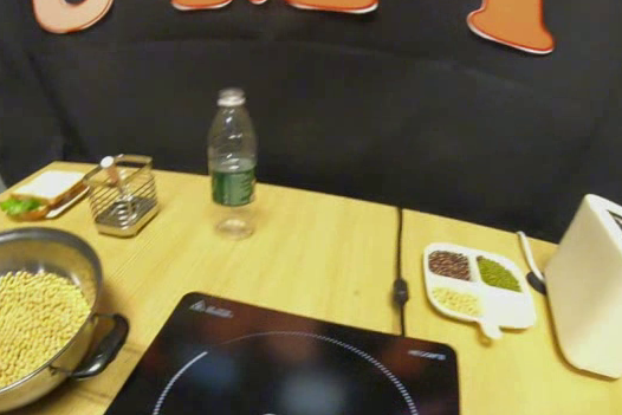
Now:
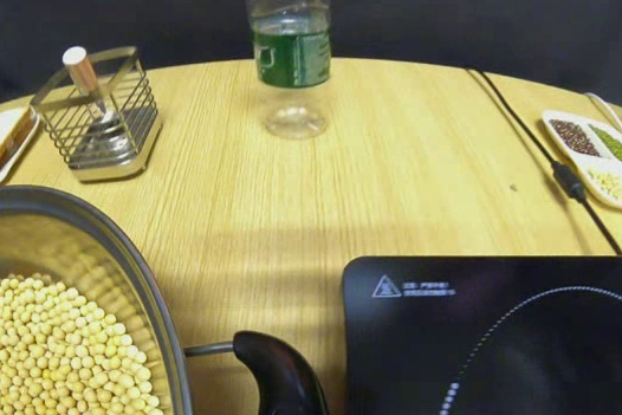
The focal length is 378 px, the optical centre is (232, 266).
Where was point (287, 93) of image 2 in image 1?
[235, 209]
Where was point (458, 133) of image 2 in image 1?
[343, 252]
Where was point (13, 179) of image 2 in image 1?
[61, 218]
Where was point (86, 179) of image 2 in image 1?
[102, 231]
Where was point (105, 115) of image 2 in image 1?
[124, 197]
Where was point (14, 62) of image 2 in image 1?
[87, 131]
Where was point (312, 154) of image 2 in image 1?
[231, 249]
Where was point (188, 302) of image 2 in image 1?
[117, 304]
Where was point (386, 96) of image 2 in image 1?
[309, 222]
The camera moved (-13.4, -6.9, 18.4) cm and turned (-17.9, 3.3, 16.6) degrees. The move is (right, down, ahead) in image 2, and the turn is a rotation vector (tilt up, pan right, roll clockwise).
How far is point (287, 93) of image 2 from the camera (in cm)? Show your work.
Match in image 1: (235, 209)
Lens distortion: too large to triangulate
Depth by eye ~ 28.8 cm
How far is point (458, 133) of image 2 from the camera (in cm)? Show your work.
Match in image 1: (343, 252)
Lens distortion: too large to triangulate
Depth by eye ~ 31.0 cm
